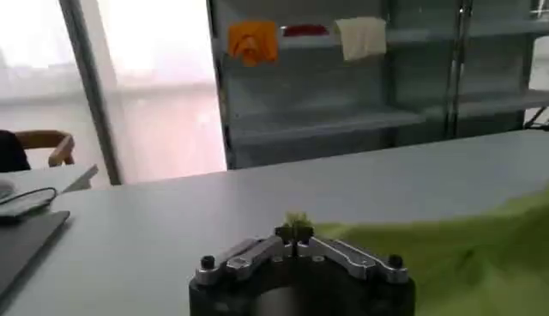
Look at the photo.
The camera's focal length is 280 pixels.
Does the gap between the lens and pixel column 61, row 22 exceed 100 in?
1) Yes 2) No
2) No
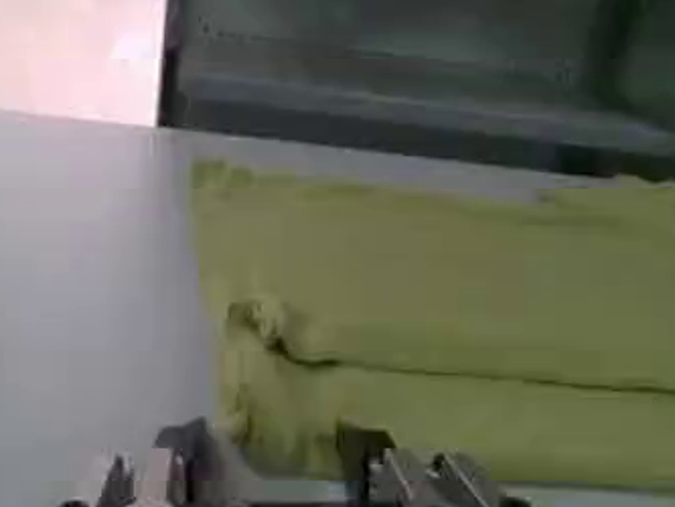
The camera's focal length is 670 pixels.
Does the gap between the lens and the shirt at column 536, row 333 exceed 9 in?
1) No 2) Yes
2) Yes
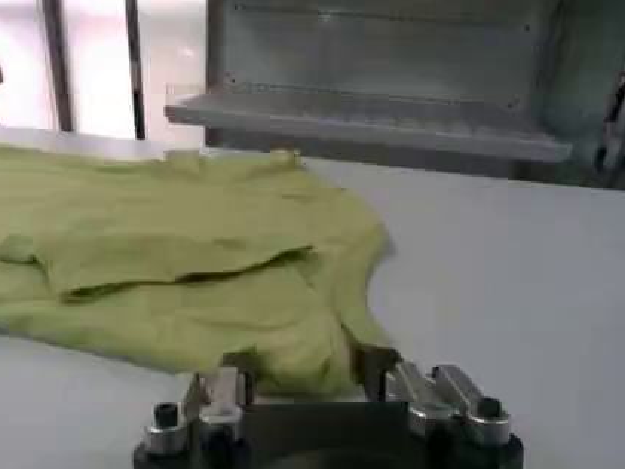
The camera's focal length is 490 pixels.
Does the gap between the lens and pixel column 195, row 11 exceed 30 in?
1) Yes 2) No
1) Yes
